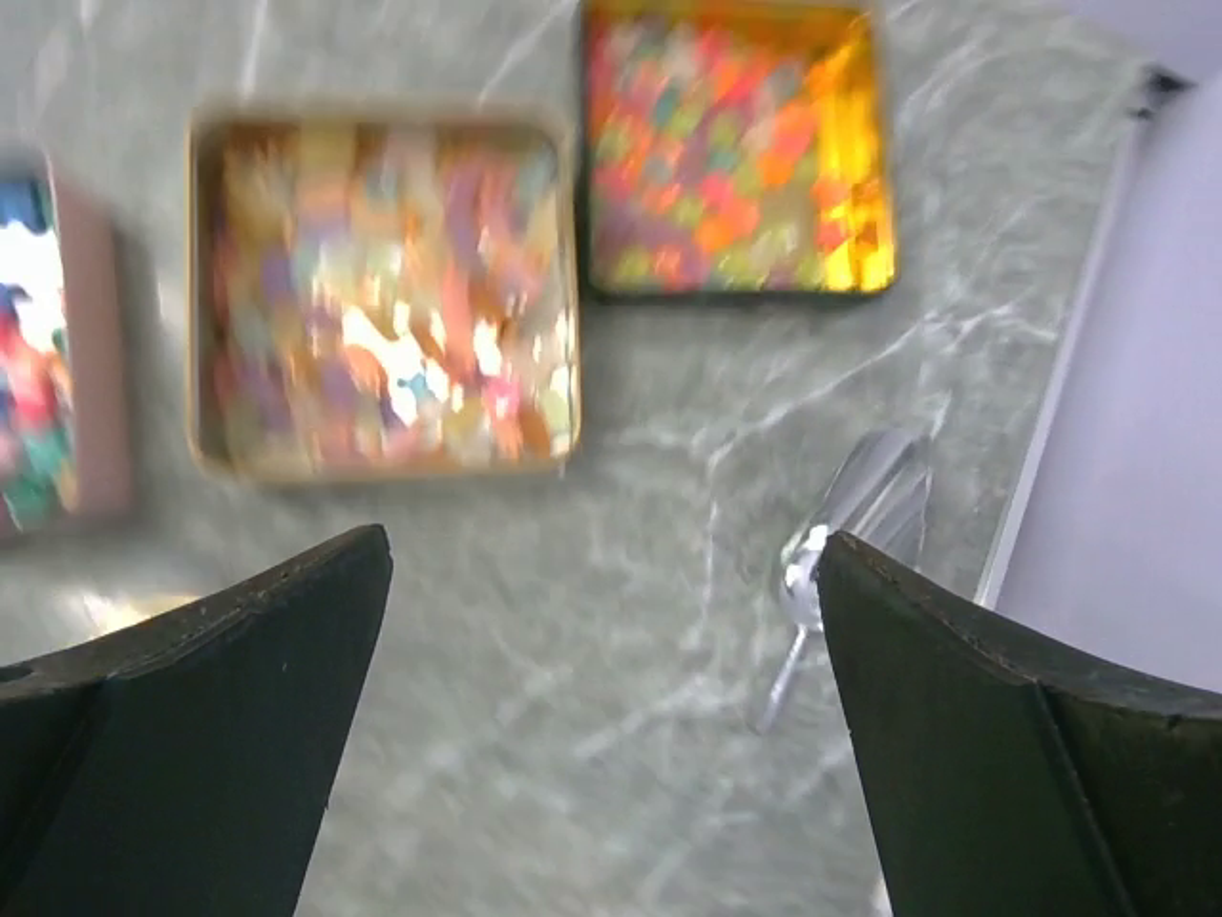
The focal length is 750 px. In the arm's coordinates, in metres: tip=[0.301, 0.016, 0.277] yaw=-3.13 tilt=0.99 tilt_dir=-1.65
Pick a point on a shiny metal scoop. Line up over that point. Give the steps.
Shiny metal scoop: at (875, 497)
Where the gripper would land: (552, 540)
Offset right in the picture: about 0.166 m
Offset up in the picture: about 0.022 m
Picture right, in the arm's axes = (cos(yaw), sin(yaw)) = (cos(-3.13), sin(-3.13)) = (-1.000, -0.012)
Picture up, in the arm's axes = (-sin(yaw), cos(yaw)) = (0.012, -1.000)
Move = offset right * picture right + offset up * picture up = 0.166 * (-1.000, -0.012) + 0.022 * (0.012, -1.000) = (-0.166, -0.024) m
Target = tip + move = (0.301, 0.016) + (-0.166, -0.024) = (0.135, -0.008) m
Distance to move = sqrt((-0.166)^2 + (-0.024)^2) = 0.168 m
Lined up before moving (within 0.02 m)? 0.168 >= 0.02, so no
